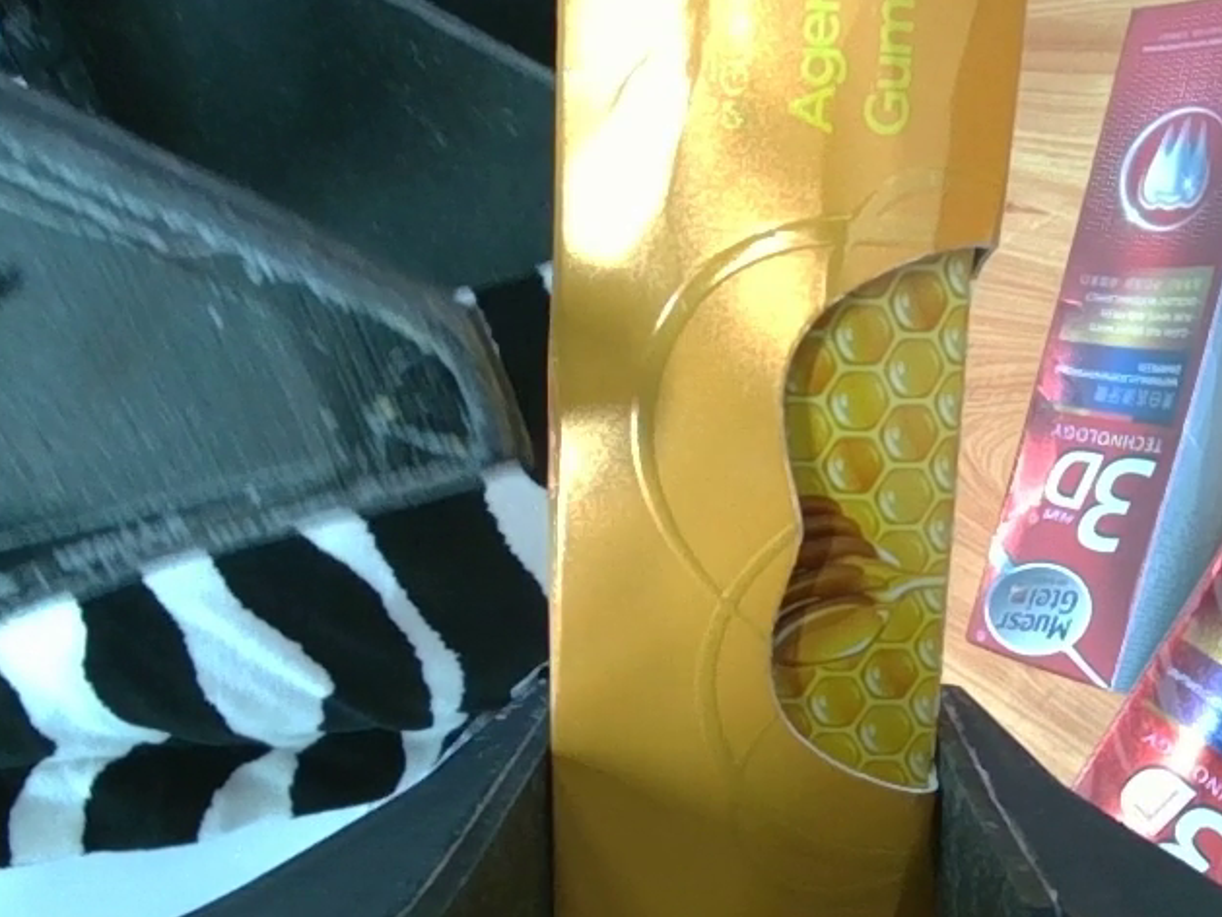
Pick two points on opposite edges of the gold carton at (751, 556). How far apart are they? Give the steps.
True span ≈ 3.7 cm
Edges: (554, 553), (950, 560)
Apparent span = √((950 - 554)² + (560 - 553)²) = 396 px
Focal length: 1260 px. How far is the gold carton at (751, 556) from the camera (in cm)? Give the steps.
Depth = focal length × true span / apparent span = 1260 × 3.7 / 396 = 11.8 cm
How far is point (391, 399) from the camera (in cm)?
9.4
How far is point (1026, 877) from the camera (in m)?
0.09
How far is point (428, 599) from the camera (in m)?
0.54
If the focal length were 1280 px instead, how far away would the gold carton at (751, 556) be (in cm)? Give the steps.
Depth = focal length × true span / apparent span = 1280 × 3.7 / 396 = 12.0 cm
